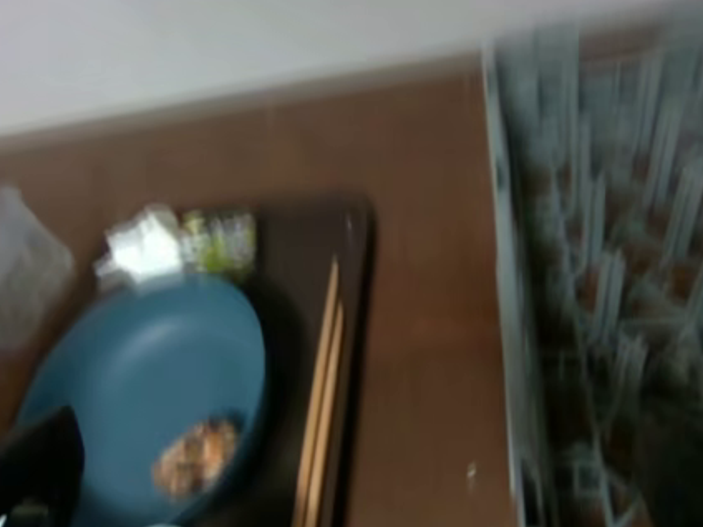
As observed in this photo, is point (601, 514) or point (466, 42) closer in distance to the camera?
point (601, 514)

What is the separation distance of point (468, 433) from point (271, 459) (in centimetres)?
13.6

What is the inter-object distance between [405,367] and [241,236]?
19.6 centimetres

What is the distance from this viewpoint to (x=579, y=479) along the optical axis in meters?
0.298

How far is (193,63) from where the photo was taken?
645 millimetres

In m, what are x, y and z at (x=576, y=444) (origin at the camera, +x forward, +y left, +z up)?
(0.309, -0.130, -0.105)

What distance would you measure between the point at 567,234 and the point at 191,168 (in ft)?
1.360

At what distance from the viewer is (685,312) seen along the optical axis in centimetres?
32.4

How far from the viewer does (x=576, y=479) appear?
29.8cm

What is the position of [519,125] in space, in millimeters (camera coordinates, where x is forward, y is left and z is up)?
(457, -145, 119)

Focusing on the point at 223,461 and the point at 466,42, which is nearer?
the point at 223,461

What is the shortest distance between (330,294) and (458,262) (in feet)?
0.343

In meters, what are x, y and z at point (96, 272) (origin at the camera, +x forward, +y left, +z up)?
(0.540, 0.253, -0.009)

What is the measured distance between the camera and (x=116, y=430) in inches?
16.79

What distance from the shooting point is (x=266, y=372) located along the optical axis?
14.65 inches

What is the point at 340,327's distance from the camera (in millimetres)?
415

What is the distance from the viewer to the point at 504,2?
52.4 cm

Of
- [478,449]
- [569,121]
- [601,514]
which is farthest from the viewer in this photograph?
[569,121]

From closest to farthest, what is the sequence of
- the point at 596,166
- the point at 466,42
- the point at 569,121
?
the point at 596,166
the point at 569,121
the point at 466,42

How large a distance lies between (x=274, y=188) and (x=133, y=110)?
0.309 meters

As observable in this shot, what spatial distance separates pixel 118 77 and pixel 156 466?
0.514 m

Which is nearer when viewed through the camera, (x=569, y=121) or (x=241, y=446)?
(x=241, y=446)

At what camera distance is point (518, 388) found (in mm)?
251
